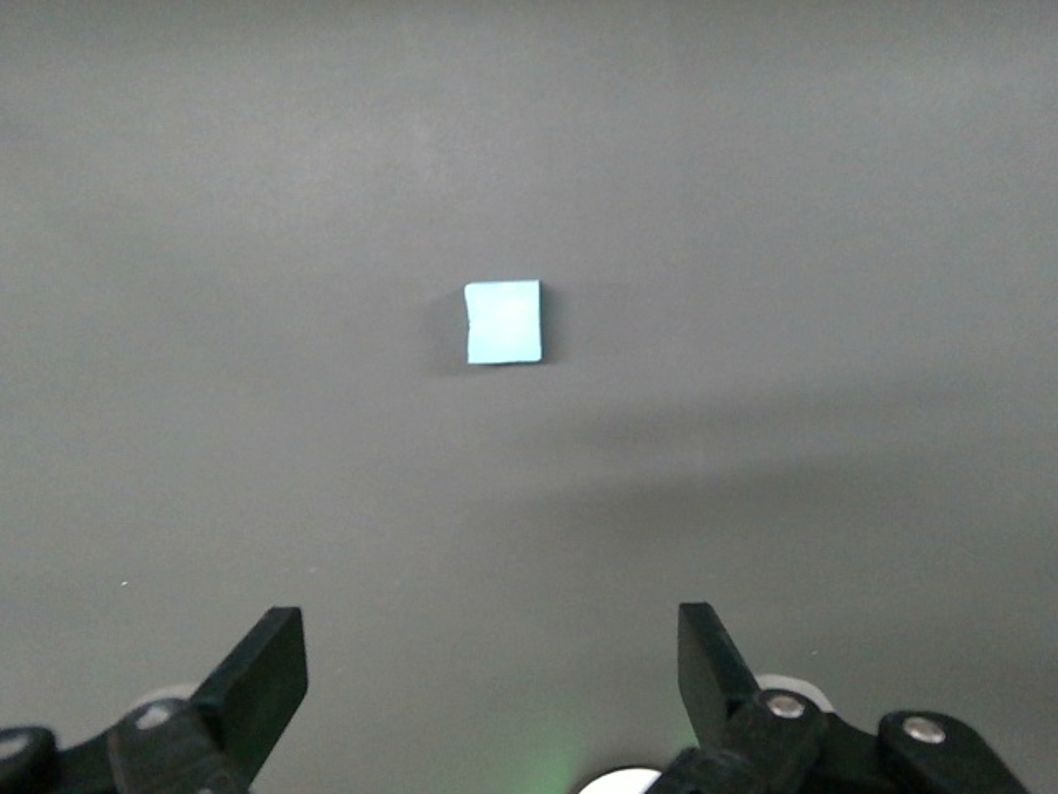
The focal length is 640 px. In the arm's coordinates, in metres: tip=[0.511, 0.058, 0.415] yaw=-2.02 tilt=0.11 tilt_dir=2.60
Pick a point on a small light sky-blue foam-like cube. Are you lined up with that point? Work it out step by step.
Small light sky-blue foam-like cube: pixel (501, 306)
Where the gripper would land: (527, 380)
Error right in the image: about -0.018 m
Error up in the image: about 0.069 m
Image right, in the arm's axes = (cos(yaw), sin(yaw)) = (cos(-2.02), sin(-2.02)) = (-0.434, -0.901)
Image up, in the arm's axes = (-sin(yaw), cos(yaw)) = (0.901, -0.434)
Move = error right * image right + error up * image up = -0.018 * (-0.434, -0.901) + 0.069 * (0.901, -0.434) = (0.070, -0.014) m
Target = tip + move = (0.511, 0.058) + (0.070, -0.014) = (0.581, 0.044) m
Length of the move = sqrt(0.070^2 + (-0.014)^2) = 0.071 m
Lined up (within 0.02 m)? 0.071 >= 0.02, so no
